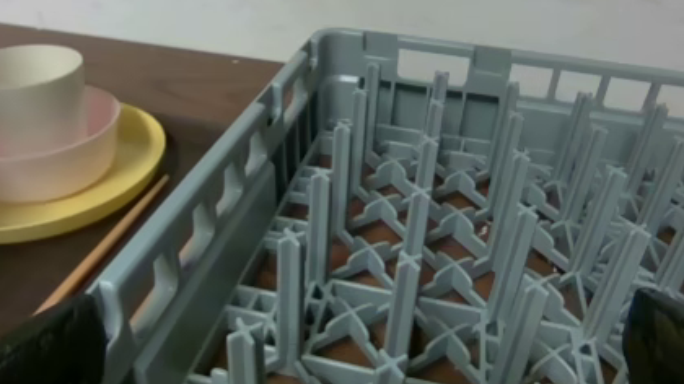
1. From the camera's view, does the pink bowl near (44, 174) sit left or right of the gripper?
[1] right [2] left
2
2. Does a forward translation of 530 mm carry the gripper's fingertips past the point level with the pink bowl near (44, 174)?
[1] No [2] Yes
2
